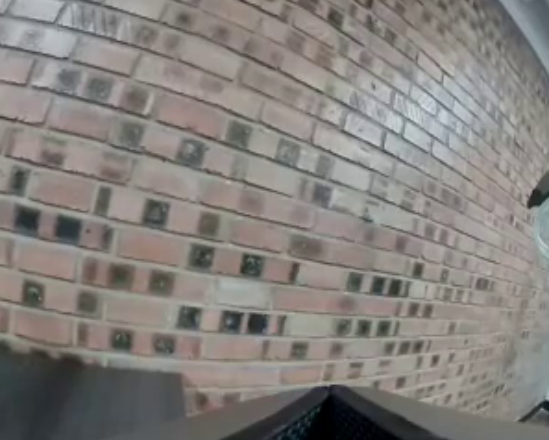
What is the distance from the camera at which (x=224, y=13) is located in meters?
0.504

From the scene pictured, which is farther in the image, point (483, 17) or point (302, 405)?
point (483, 17)

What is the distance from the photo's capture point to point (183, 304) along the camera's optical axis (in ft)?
1.682

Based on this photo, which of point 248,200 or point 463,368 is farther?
point 463,368

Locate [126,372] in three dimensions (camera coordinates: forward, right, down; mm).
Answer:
(464, -285, 273)

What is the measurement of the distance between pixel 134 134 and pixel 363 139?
1.572 feet

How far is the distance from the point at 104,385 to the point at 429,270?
83.3cm

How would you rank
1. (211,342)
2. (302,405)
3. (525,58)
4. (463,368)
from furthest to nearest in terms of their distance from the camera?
1. (525,58)
2. (463,368)
3. (211,342)
4. (302,405)

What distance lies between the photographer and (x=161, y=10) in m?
0.465

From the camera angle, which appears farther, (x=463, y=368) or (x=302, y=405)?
(x=463, y=368)

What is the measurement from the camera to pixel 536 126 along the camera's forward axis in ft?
3.263

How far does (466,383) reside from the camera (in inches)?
34.48

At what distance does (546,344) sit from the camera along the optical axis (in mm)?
1284

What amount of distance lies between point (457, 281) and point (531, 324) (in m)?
0.975

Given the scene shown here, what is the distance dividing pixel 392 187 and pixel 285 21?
18.35 inches

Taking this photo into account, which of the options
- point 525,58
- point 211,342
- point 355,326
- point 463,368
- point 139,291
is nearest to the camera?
point 139,291

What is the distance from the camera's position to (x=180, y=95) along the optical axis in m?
0.492

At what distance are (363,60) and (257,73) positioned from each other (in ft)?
0.912

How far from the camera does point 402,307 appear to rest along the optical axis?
0.703 meters

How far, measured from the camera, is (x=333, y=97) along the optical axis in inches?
23.46

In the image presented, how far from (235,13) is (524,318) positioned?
177.3 centimetres

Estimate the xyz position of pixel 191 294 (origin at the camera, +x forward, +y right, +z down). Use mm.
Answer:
(516, -158, 137)

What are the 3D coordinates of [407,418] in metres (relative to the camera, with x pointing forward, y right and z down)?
(0.068, 0.039, 0.063)
